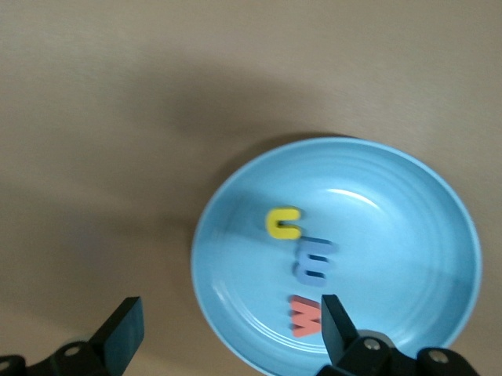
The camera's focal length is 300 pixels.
How far does the TCP still need to travel forward to reach the level of the blue plate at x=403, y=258 (cm)? About 6.0 centimetres, forward only.
Tell me how to nudge the arm so it's aiming right at the blue plate. Measure in cm. 12.3 centimetres right and 0.1 centimetres up in the gripper's own frame.
